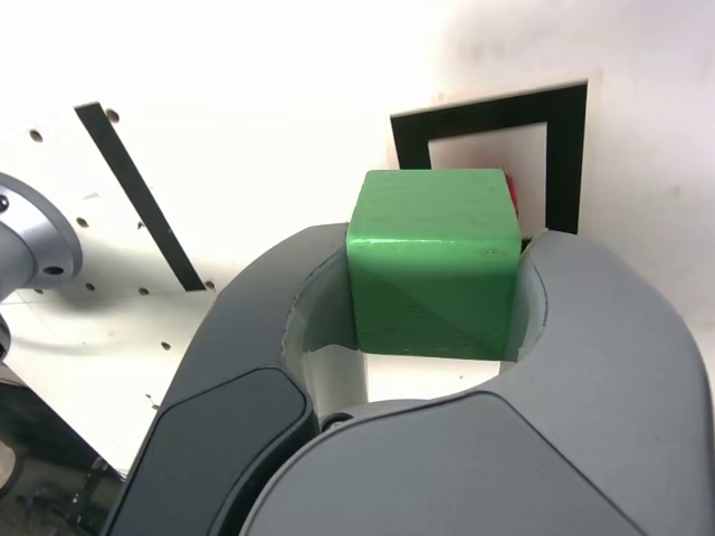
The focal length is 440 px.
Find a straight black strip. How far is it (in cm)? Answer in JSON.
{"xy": [93, 117], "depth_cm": 26.8}
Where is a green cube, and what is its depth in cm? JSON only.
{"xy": [436, 237], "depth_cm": 9.8}
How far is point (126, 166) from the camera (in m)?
0.287
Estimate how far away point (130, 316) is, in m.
0.385
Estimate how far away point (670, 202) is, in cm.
23.5
